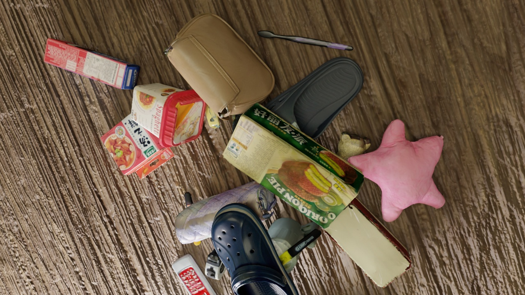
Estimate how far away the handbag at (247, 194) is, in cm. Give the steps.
Edges: (175, 228), (275, 195)
Actual span parallel to the image plane ≈ 21.5 cm
Span in pixels = √((275 - 175)² + (228 - 195)²) = 105 px
Focal length ≈ 380 px
Distance = focal length · actual span / span in pixels = 380 · 21.5 / 105 = 77.8 cm
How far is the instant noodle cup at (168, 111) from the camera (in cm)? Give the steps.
Edges: (130, 114), (204, 114)
Actual span parallel to the image plane ≈ 15.3 cm
Span in pixels = 204 - 130 = 74 px
Distance = focal length · actual span / span in pixels = 380 · 15.3 / 74 = 78.6 cm
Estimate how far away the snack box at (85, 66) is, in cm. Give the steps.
Edges: (45, 49), (136, 80)
Actual span parallel to the image plane ≈ 21.3 cm
Span in pixels = √((136 - 45)² + (80 - 49)²) = 96 px
Distance = focal length · actual span / span in pixels = 380 · 21.3 / 96 = 84.3 cm
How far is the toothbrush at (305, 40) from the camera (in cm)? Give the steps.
Edges: (257, 32), (353, 47)
Actual span parallel to the image plane ≈ 18.8 cm
Span in pixels = √((353 - 257)² + (47 - 32)²) = 97 px
Distance = focal length · actual span / span in pixels = 380 · 18.8 / 97 = 73.6 cm
